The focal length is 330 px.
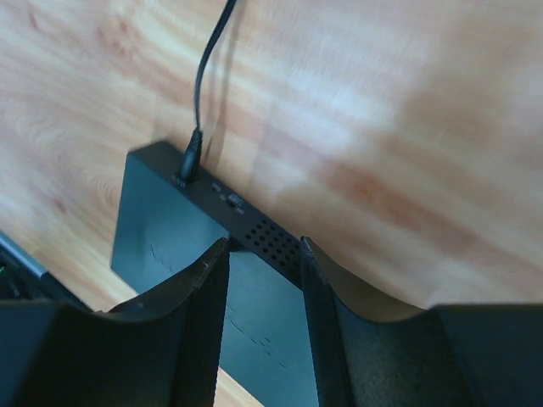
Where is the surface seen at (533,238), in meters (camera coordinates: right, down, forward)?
(0.091, 0.013, 0.111)

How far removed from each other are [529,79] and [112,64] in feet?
0.60

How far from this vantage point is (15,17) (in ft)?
0.66

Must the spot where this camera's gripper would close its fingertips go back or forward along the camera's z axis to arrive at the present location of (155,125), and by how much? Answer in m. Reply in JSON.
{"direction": "forward", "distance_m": 0.029}

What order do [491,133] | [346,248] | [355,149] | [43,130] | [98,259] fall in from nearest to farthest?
[491,133] < [355,149] < [346,248] < [43,130] < [98,259]

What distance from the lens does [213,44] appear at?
14.0 centimetres

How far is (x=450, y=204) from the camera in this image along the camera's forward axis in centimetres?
11.9

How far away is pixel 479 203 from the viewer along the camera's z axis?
0.11 metres

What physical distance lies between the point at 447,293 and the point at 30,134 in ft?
0.97

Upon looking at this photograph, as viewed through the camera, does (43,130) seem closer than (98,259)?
Yes

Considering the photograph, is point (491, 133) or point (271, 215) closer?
point (491, 133)

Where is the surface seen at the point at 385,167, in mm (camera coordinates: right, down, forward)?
(45, -13, 126)

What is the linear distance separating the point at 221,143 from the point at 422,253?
0.10 metres

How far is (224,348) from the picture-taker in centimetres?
18.8

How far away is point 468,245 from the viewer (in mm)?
122

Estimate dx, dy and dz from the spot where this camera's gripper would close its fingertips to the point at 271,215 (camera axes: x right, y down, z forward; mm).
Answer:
(3, -13, 15)

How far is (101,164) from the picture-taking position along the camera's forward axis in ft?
0.72

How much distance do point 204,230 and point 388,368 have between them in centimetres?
11.6

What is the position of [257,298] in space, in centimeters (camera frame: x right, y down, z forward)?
(-0.5, 4.6, 15.7)

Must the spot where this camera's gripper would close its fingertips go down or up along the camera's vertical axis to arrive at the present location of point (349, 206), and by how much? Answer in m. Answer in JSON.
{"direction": "up", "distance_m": 0.018}

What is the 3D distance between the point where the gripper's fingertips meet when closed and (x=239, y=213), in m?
0.02

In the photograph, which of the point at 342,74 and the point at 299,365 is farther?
the point at 299,365

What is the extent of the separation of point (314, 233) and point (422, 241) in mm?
47

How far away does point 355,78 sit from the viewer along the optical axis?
118 mm

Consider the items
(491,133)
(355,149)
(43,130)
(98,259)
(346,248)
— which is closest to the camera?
(491,133)

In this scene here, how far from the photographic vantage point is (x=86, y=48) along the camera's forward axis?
0.592 ft

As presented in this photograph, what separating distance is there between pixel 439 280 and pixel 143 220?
0.14 meters
